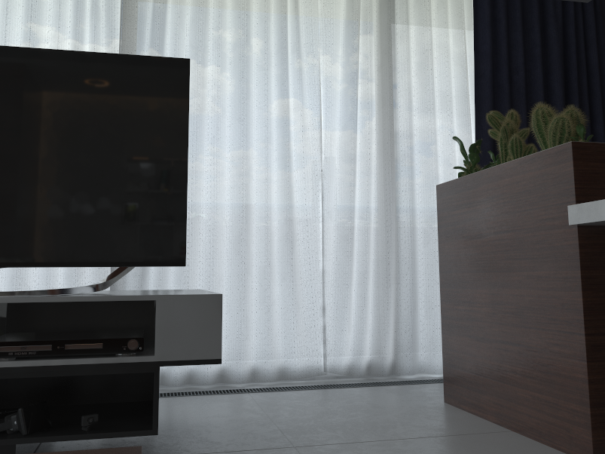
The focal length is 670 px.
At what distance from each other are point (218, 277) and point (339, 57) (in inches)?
56.7

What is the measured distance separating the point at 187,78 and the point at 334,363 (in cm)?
195

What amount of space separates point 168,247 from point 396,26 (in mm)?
2355

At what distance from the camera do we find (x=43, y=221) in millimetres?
2106

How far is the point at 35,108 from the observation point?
6.96ft

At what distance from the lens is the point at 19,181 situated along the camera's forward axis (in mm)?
2098

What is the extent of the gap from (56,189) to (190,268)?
55.8 inches

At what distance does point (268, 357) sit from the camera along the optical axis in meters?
3.54

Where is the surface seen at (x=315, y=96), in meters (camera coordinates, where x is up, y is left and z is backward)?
(0.74, -0.07, -3.72)

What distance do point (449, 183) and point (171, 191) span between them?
130 cm

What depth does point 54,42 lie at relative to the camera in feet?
11.4

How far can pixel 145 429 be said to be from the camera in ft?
6.39

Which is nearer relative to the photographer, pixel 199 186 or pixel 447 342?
pixel 447 342

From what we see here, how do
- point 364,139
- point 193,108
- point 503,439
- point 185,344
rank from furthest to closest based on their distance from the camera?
point 364,139 > point 193,108 > point 503,439 > point 185,344

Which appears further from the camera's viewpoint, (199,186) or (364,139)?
(364,139)

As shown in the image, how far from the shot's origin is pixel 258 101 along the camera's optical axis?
12.1ft

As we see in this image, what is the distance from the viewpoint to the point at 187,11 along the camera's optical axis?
364cm

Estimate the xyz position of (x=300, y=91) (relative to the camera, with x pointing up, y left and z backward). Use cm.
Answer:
(76, 1, -368)

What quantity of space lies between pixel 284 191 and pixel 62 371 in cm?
190

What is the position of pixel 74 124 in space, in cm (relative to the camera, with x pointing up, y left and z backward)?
(33, 74, -215)

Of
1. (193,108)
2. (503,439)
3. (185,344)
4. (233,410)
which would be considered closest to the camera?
(185,344)

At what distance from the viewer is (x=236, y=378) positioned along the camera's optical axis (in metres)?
3.50

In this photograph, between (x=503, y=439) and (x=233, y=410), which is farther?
(x=233, y=410)
